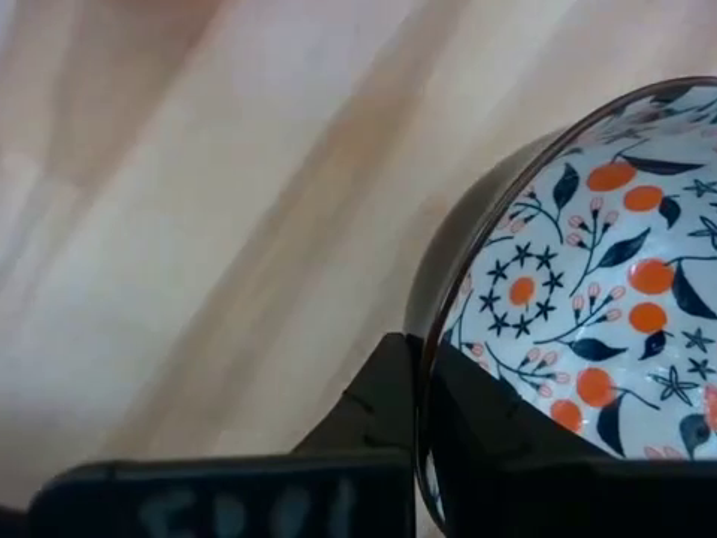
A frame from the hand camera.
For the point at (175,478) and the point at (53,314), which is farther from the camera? point at (53,314)
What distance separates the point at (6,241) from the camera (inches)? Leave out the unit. 6
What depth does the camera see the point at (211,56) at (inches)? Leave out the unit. 6
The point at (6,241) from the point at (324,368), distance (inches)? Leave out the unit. 5
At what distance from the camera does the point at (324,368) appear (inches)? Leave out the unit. 8
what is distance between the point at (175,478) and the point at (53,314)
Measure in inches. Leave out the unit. 6
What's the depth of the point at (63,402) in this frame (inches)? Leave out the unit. 7
